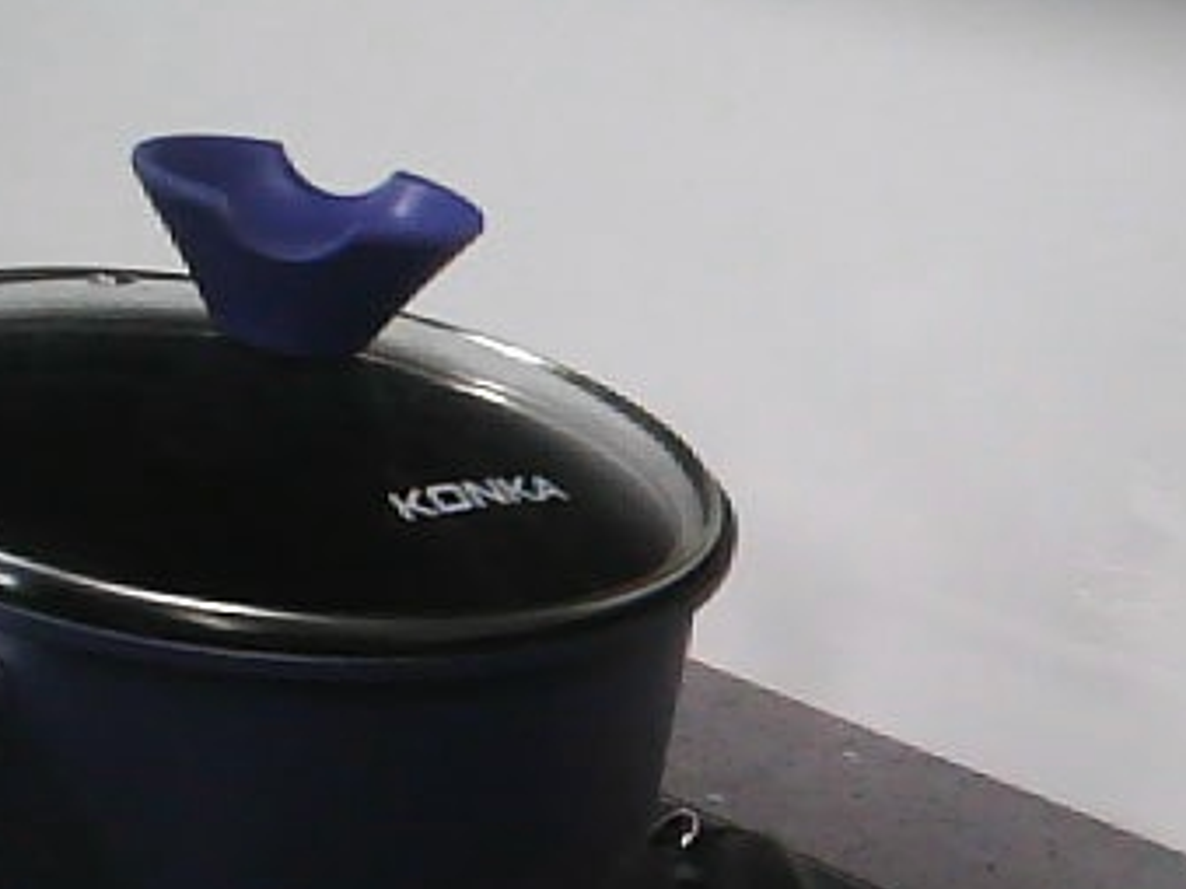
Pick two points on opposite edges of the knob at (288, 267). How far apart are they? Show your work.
Real span ≈ 3.1 cm
Opposite edges: (269, 351), (308, 184)
Span in the image = √((308 − 269)² + (351 − 184)²) = 171 px
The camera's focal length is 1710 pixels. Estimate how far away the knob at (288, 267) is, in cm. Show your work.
Depth = focal length × real span / span in the image = 1710 × 3.1 / 171 = 31.0 cm
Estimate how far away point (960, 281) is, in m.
0.54
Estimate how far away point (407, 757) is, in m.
0.26
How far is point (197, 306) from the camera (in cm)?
33.8
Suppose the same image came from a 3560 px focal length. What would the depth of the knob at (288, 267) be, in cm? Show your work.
Depth = focal length × real span / span in the image = 3560 × 3.1 / 171 = 64.5 cm
